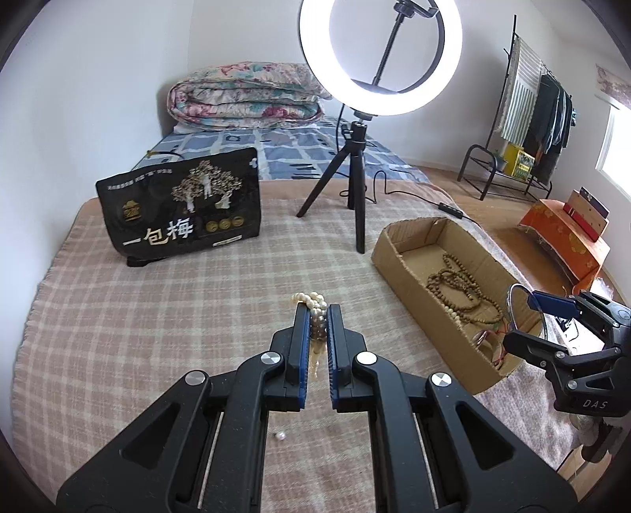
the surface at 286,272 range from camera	333 millimeters
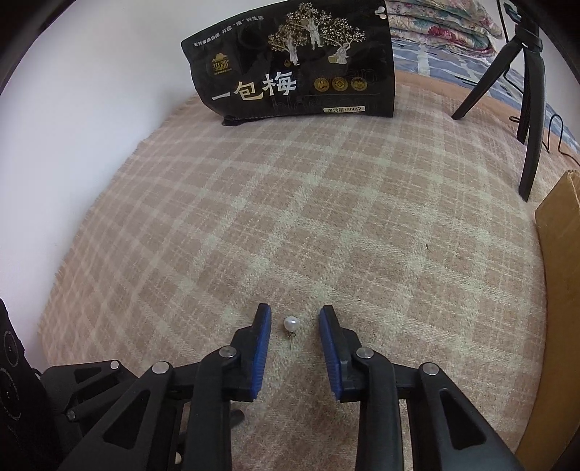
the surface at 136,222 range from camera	210 millimeters
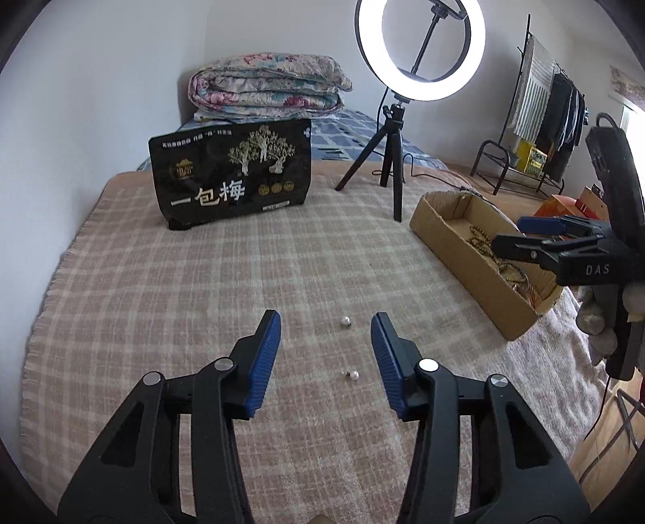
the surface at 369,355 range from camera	226 millimeters
